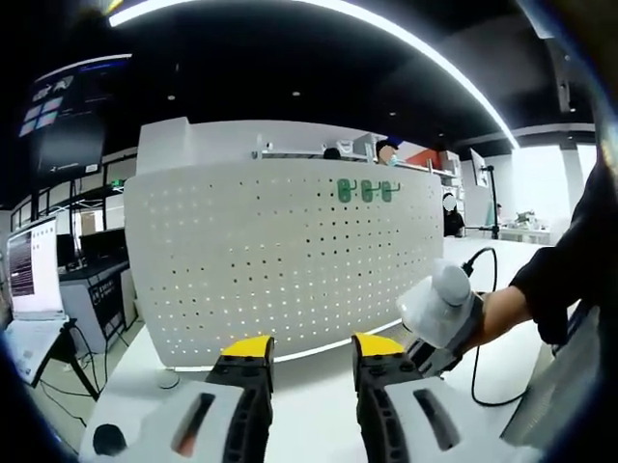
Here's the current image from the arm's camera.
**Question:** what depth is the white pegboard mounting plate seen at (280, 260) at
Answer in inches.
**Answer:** I'd say 13.3 inches.

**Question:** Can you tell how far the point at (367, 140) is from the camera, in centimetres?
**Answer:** I'd estimate 273.5 centimetres.

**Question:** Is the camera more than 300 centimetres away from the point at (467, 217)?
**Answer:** yes

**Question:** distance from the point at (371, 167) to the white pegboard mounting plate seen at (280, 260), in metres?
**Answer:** approx 0.254 metres

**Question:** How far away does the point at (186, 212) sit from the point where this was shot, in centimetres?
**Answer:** The camera is 27.8 centimetres from the point at (186, 212).

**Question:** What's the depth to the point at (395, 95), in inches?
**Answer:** That's 85.0 inches.

